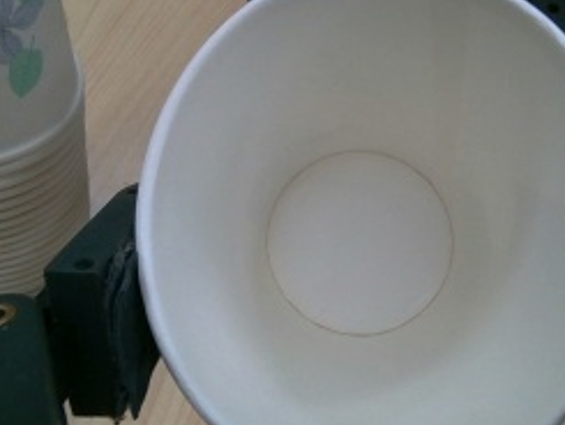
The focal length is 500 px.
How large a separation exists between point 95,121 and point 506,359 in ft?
0.836

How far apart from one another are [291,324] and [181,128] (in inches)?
2.07

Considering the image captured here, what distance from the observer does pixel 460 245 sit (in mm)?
111

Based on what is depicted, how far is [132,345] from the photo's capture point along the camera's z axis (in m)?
0.078

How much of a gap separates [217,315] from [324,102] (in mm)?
45

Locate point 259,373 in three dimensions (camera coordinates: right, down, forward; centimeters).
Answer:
(-0.4, 2.8, 8.7)

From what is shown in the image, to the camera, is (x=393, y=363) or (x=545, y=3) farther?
(x=545, y=3)

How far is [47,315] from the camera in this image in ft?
0.240

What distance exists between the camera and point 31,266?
0.203 metres

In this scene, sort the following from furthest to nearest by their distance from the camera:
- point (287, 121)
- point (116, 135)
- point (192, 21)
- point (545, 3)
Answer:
point (192, 21)
point (116, 135)
point (545, 3)
point (287, 121)

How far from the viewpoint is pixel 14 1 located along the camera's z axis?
0.122 meters

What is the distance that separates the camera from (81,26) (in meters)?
0.320

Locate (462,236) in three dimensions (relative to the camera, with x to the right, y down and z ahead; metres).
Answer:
(0.040, 0.005, 0.110)

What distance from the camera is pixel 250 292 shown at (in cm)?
10.3

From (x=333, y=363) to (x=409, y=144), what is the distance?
49mm

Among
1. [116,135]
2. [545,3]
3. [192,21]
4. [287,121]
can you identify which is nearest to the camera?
[287,121]

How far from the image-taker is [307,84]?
0.306 feet

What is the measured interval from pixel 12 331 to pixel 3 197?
0.366ft

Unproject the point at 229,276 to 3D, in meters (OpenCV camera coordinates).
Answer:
(-0.010, 0.012, 0.097)

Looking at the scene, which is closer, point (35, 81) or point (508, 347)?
point (508, 347)

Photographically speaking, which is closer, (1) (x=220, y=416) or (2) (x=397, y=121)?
(1) (x=220, y=416)

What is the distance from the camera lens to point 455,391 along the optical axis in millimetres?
86
